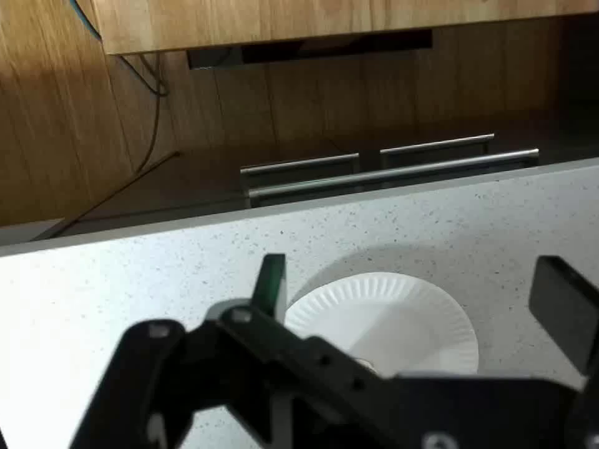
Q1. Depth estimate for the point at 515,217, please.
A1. 44.3 cm

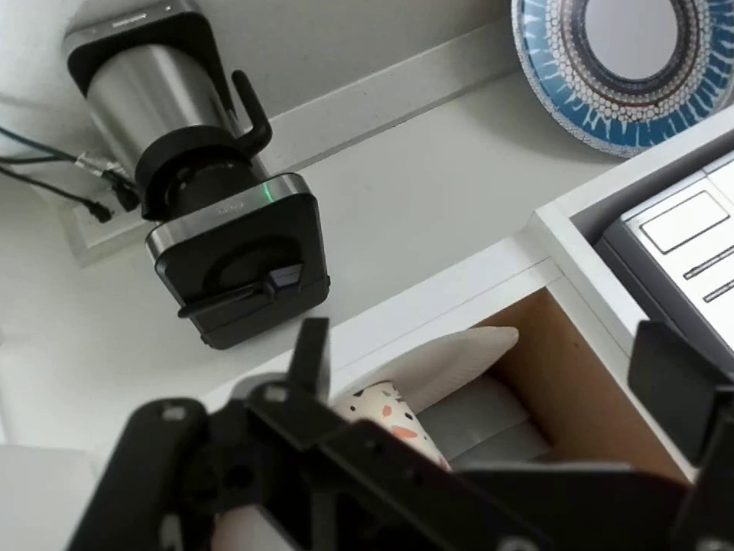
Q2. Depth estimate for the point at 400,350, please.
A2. 41.4 cm

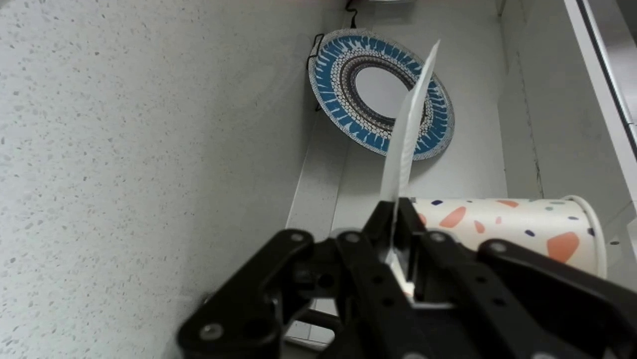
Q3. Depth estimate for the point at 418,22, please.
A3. 124.0 cm

